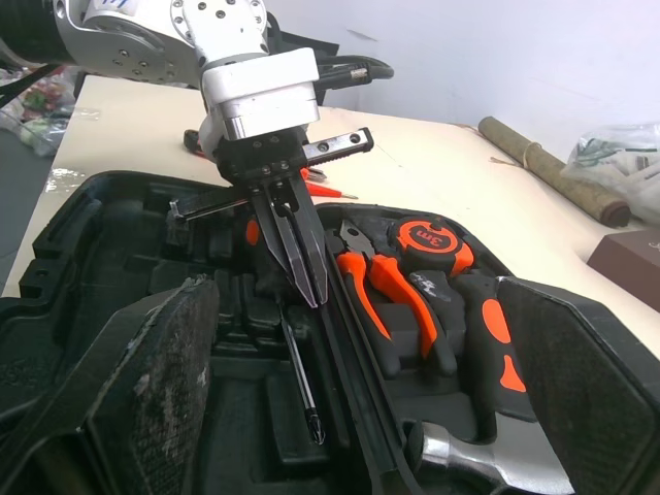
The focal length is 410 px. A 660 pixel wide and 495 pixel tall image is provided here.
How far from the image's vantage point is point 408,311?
0.807 ft

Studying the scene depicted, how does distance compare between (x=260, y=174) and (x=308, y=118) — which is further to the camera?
(x=260, y=174)

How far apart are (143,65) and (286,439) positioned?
231 millimetres

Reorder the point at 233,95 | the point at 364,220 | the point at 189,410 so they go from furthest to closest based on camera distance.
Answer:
the point at 364,220 → the point at 233,95 → the point at 189,410

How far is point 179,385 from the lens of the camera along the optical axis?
0.071 metres

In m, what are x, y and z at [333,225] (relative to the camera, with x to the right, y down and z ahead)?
(0.003, -0.017, 0.332)

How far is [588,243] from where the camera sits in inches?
19.16

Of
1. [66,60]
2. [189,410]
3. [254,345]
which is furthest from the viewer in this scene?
[66,60]

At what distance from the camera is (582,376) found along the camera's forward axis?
67mm

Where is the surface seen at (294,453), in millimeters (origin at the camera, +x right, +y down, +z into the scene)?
(-14, 86, 165)

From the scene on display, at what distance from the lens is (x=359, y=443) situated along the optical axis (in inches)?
6.39

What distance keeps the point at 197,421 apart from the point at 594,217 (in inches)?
24.73

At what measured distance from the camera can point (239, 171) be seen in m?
0.216

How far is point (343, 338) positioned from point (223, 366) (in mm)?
63

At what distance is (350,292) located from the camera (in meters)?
0.246

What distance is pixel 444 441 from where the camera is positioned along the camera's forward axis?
0.578 feet

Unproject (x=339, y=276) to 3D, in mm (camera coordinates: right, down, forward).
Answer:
(6, 19, 246)

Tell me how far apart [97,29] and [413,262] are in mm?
249

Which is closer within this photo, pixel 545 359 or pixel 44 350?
pixel 545 359

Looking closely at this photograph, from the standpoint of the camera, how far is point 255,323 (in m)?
0.211

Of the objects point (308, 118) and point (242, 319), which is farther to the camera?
point (242, 319)

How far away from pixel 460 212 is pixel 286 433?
0.370 metres
